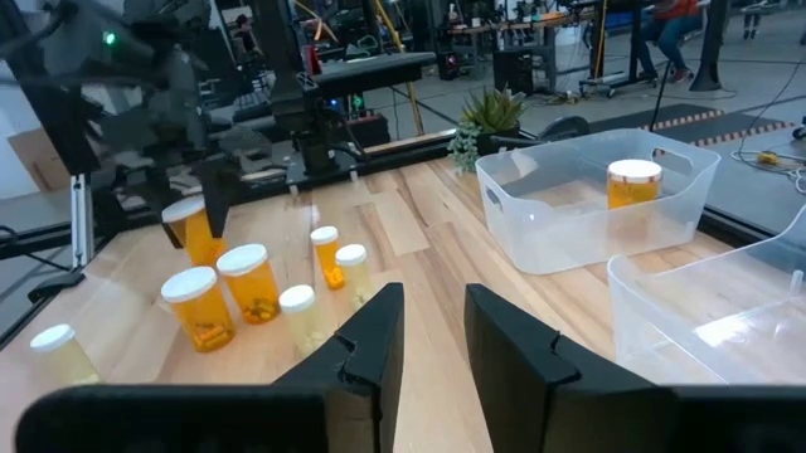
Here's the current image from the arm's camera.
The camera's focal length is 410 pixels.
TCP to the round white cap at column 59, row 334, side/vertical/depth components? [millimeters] 276 mm left / 131 mm down / 166 mm forward
